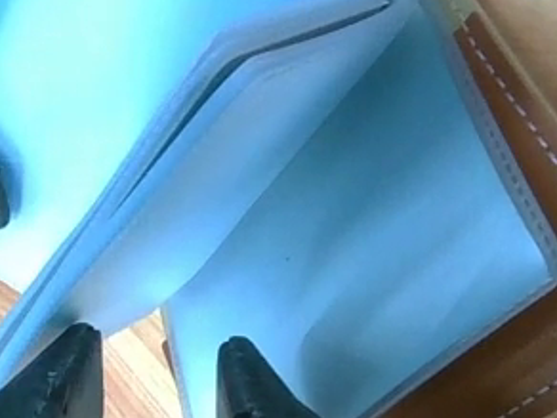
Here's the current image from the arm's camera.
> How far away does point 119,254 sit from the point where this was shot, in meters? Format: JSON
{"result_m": 0.126}
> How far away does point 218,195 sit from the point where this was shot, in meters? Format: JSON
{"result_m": 0.135}
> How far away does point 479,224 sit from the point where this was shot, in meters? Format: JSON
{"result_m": 0.125}
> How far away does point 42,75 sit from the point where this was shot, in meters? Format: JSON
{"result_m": 0.138}
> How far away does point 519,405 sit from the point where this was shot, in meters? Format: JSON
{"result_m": 0.132}
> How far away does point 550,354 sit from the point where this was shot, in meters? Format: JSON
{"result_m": 0.128}
